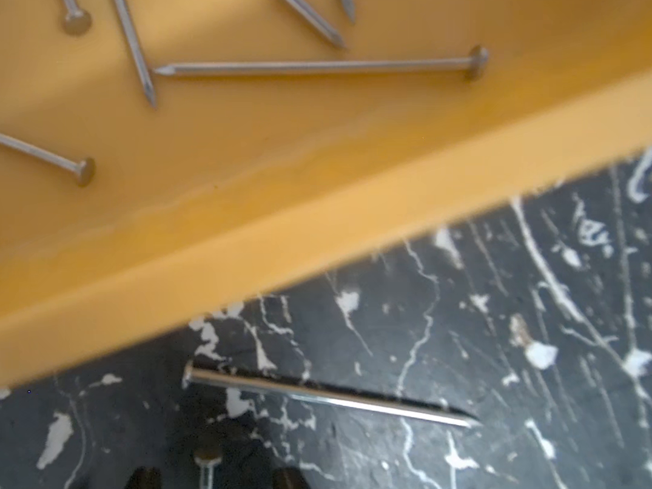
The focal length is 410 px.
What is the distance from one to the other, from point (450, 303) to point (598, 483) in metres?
0.056

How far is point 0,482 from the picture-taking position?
3.30 inches

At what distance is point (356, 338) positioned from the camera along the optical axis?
4.10 inches

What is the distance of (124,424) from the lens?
0.299 ft

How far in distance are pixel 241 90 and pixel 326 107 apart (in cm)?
2.0

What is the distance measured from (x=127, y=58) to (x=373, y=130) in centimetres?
5.8

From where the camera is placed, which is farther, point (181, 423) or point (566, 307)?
point (566, 307)

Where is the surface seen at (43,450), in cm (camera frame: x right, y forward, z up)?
(-7.0, 8.6, -4.9)

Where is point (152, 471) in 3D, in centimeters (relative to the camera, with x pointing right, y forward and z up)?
(-3.8, 8.1, -4.7)

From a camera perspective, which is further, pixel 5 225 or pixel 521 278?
pixel 521 278

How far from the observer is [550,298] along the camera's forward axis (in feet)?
0.378

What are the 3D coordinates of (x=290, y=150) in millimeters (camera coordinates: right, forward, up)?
(-9, 95, 20)

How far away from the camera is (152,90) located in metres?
0.086

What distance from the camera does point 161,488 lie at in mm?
91

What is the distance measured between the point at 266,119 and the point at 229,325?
0.152 feet

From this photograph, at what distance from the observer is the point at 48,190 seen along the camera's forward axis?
82 mm

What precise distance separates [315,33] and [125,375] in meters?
0.088

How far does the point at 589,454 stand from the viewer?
0.389ft

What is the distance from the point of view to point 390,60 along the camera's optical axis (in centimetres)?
9.9

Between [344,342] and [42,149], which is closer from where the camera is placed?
[42,149]

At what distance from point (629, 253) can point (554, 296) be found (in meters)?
0.020
